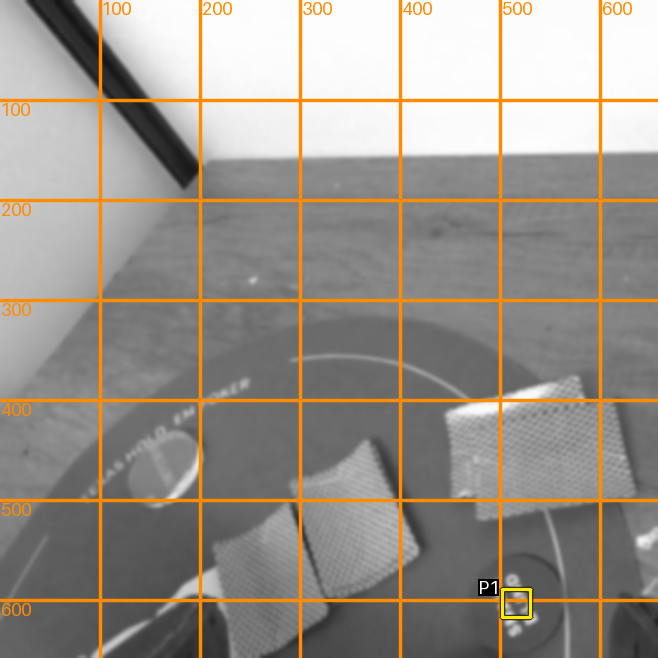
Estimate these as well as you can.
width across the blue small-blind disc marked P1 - 4.7 cm
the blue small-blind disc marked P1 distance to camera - 32.9 cm
